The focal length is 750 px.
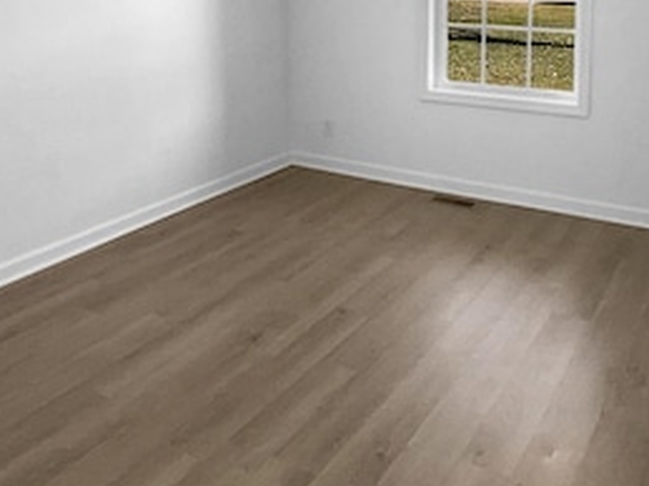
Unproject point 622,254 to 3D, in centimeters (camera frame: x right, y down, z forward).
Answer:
(148, 4, 374)

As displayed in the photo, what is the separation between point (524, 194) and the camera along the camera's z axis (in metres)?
4.46

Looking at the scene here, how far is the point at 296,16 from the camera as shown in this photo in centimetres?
500

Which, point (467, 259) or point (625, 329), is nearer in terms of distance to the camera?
point (625, 329)

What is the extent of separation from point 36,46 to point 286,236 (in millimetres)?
1572

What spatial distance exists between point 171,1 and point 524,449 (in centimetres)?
305

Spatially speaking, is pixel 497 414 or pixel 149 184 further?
pixel 149 184

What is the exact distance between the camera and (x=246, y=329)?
3.07 meters

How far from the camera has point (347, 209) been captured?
443 centimetres

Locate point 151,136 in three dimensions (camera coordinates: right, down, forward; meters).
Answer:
(-0.98, -0.62, 4.19)

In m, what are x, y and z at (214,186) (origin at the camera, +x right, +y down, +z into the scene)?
(-0.70, -0.38, 4.72)

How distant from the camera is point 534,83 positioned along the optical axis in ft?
14.7

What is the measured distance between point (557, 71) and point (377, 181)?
1.35 m

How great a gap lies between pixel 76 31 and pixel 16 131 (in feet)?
1.93

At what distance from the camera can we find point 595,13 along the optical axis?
3925mm

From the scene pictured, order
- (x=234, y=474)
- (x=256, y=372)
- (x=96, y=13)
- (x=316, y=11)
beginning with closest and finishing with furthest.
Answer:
(x=234, y=474)
(x=256, y=372)
(x=96, y=13)
(x=316, y=11)

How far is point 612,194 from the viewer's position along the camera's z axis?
4.18 metres

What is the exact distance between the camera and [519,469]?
7.35 ft

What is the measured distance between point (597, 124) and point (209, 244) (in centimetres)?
224

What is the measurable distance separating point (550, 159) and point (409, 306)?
5.40ft

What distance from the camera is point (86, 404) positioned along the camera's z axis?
102 inches

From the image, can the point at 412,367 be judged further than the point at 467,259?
No

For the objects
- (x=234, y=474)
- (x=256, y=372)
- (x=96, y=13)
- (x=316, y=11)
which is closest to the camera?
(x=234, y=474)
